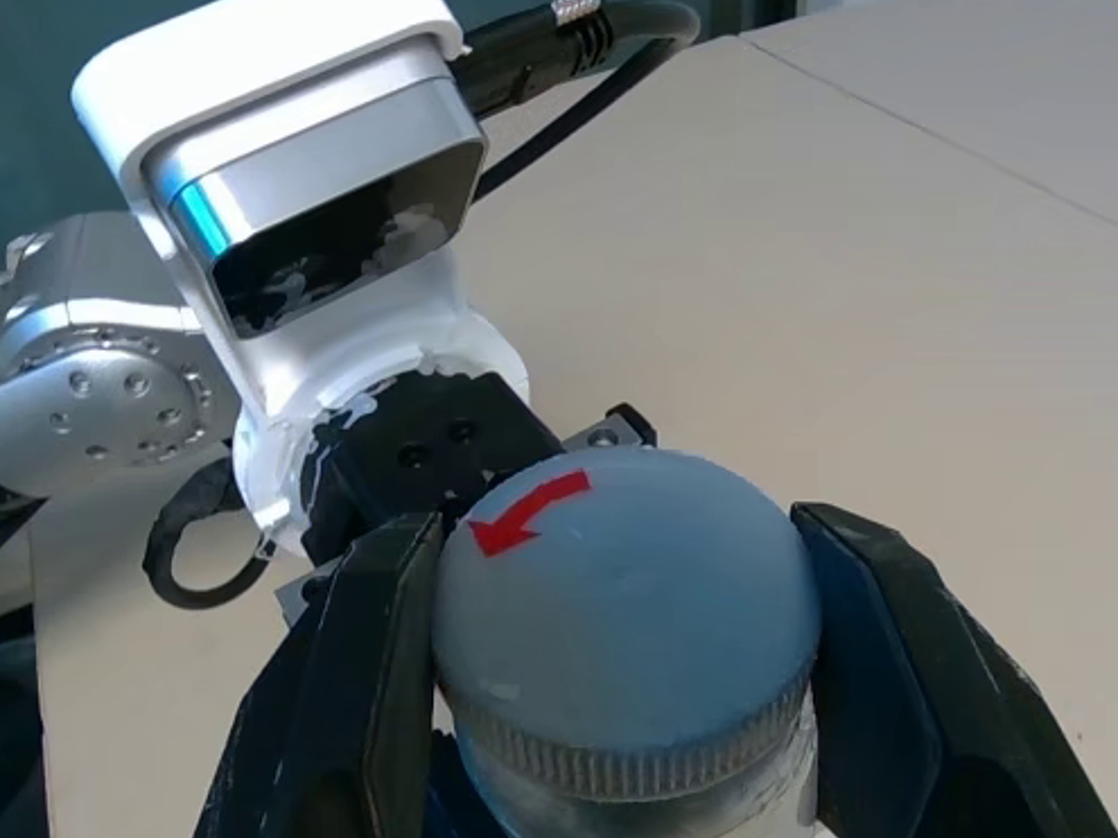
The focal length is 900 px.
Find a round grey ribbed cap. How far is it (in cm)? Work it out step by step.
Location: (629, 610)
Endpoints: (434, 624), (818, 624)
Size in pixels = 818 - 434 = 384 px
Actual size ≈ 4.8 cm
Depth = focal length · actual size / size in pixels = 900 · 4.8 / 384 = 11.2 cm
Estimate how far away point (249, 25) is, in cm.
12.0
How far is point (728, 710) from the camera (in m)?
0.104
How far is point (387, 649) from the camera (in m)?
0.093
